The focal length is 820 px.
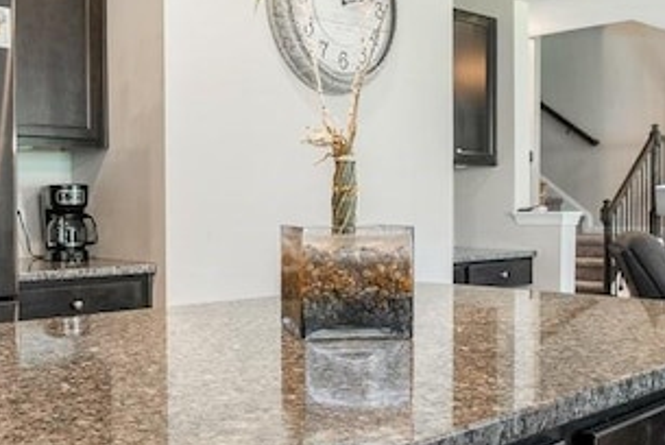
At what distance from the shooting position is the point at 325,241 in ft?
3.98

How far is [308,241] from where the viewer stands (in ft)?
4.00

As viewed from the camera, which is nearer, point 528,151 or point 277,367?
point 277,367

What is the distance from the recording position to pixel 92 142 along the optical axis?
10.2ft

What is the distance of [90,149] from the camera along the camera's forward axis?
3.22 metres

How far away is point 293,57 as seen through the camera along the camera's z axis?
3371 millimetres

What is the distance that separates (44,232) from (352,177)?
2.31m

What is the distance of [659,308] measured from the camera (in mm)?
1732

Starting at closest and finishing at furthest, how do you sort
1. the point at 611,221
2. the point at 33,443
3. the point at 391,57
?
the point at 33,443
the point at 391,57
the point at 611,221

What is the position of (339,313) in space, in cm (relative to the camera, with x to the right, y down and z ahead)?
(1, 14, 128)

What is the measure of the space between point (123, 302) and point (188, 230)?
369mm

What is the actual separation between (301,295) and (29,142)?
6.76ft

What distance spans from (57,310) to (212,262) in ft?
2.15

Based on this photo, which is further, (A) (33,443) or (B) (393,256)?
(B) (393,256)

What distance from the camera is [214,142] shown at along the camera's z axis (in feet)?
10.2

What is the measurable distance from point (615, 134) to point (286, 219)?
6569 mm

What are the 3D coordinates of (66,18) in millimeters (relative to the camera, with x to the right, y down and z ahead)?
(-1025, -788, 3046)

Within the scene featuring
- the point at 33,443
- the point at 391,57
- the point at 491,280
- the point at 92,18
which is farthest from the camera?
the point at 491,280

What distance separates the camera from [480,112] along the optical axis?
5030 millimetres

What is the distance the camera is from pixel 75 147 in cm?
317

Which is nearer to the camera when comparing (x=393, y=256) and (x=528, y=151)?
(x=393, y=256)

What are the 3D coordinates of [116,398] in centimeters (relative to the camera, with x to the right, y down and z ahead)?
(-25, 20, 91)

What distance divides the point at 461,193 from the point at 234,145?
8.25 feet
